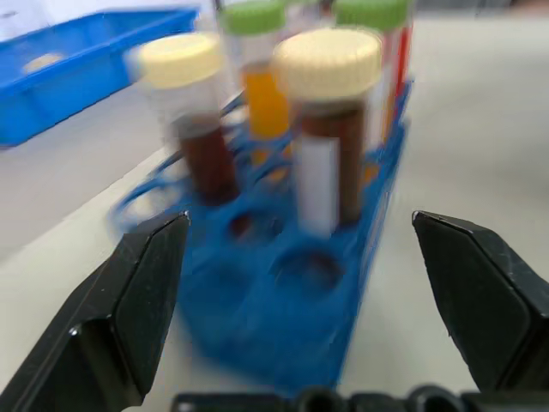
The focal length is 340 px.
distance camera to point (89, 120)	41 cm
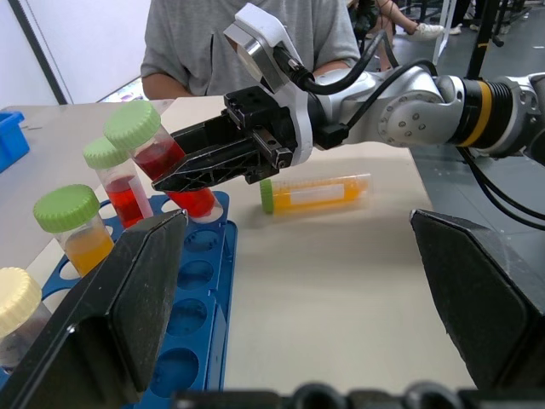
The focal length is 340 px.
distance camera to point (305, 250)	31 cm
